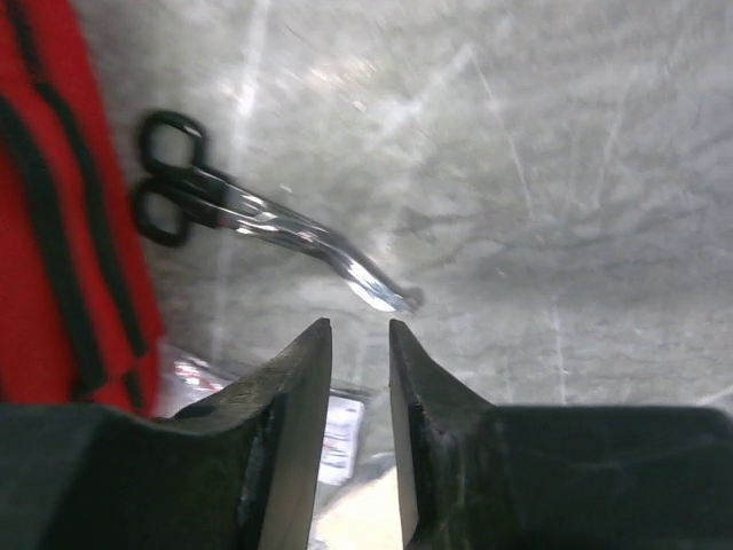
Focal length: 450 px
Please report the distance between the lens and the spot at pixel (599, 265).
17.7 cm.
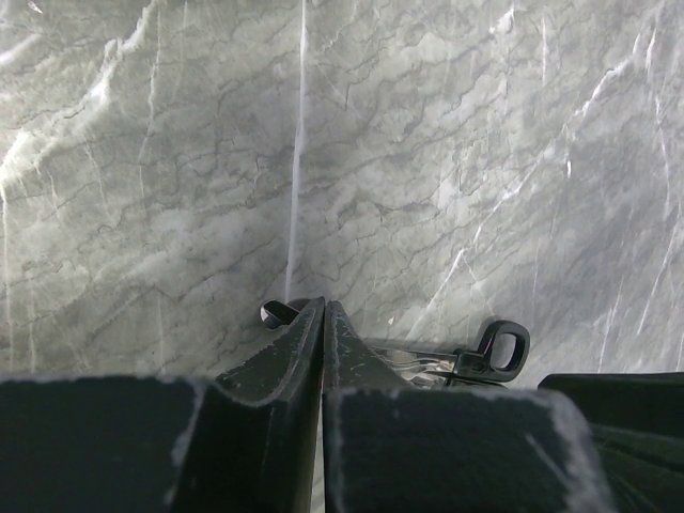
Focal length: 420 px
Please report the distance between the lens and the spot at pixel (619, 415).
17.3 cm.
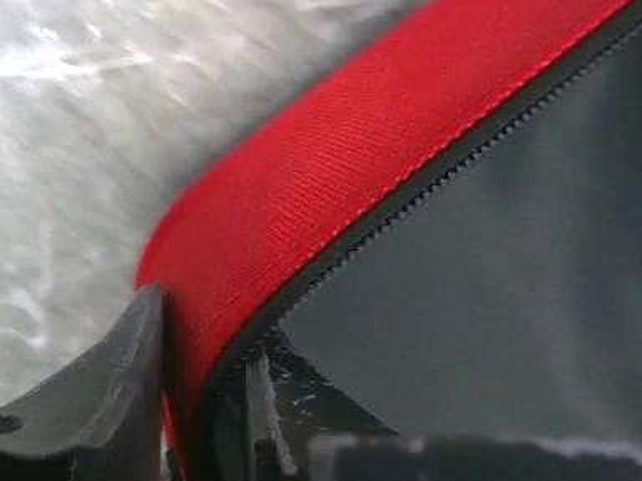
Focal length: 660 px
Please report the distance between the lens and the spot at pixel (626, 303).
30.9 cm.
